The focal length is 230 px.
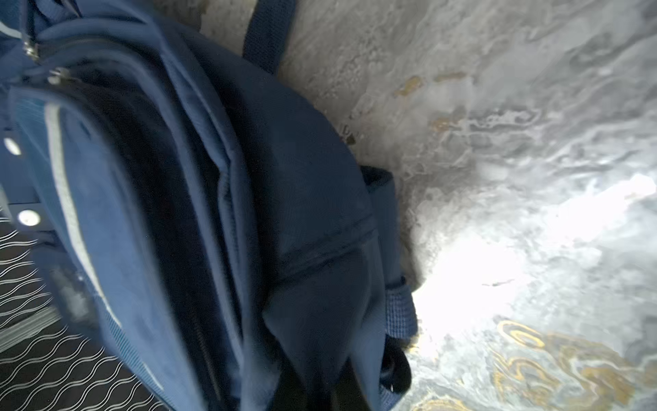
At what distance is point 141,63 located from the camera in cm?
8.5

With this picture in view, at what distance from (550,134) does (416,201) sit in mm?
49

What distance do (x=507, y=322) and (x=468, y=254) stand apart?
0.114 ft

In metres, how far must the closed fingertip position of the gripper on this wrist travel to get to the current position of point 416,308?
0.062

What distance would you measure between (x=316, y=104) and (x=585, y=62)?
0.313 feet

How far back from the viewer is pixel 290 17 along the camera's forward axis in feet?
0.356

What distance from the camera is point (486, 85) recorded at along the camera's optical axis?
0.082 meters

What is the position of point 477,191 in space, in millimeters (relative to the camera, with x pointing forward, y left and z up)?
(94, -65, 4)

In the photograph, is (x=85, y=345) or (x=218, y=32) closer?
(x=218, y=32)

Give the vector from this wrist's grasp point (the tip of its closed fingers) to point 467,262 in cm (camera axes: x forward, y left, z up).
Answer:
(1.0, -6.7, 2.5)

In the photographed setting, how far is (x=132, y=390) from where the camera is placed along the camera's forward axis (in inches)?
28.28

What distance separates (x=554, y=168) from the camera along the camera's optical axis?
80 millimetres

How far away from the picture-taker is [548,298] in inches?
3.70

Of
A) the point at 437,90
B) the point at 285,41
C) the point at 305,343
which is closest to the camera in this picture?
the point at 305,343

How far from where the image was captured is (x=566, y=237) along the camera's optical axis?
0.085 meters

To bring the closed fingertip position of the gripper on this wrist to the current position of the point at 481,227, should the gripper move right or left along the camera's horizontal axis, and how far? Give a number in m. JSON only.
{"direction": "right", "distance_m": 0.068}

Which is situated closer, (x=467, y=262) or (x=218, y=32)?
(x=467, y=262)

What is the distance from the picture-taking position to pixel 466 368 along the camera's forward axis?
12.4cm

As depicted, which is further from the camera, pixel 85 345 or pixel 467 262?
pixel 85 345

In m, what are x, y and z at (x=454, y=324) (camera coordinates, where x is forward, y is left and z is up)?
(0.119, -0.070, -0.059)

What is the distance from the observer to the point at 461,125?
0.295ft

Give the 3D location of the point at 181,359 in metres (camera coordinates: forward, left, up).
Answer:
(0.101, 0.061, -0.065)

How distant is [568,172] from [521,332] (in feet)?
0.227

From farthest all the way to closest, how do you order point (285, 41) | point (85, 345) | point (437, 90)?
point (85, 345) → point (285, 41) → point (437, 90)

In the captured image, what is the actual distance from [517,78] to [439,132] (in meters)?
0.027

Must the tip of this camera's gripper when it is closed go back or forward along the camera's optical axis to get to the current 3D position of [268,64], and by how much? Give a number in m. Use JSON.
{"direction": "forward", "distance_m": 0.025}

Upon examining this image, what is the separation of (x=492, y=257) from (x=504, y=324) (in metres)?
0.033
